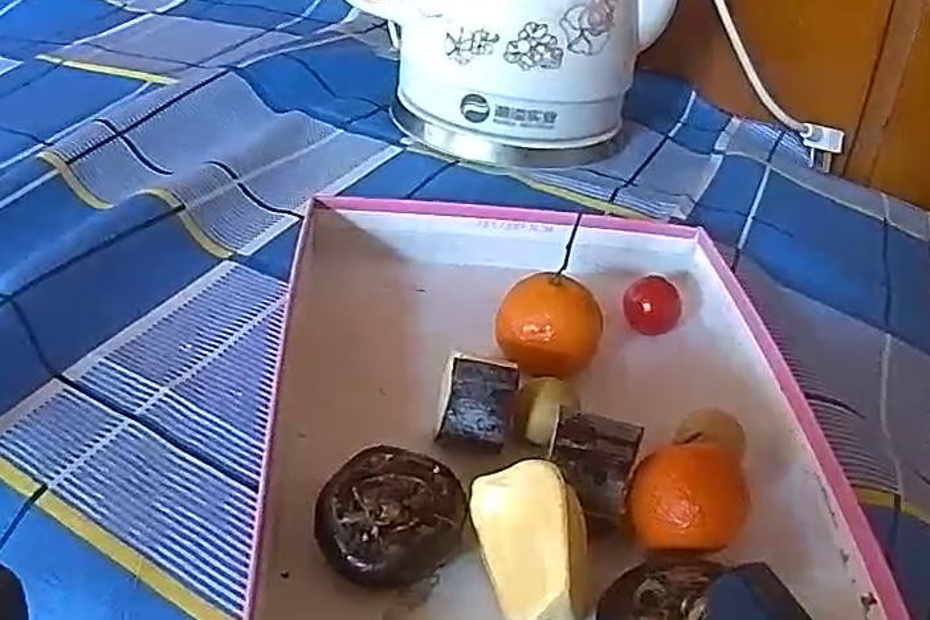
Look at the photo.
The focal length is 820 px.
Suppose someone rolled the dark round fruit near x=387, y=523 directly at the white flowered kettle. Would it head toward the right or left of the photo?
right
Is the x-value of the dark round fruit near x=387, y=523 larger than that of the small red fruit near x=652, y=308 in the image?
no
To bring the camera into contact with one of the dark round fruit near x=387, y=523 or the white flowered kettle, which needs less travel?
the dark round fruit
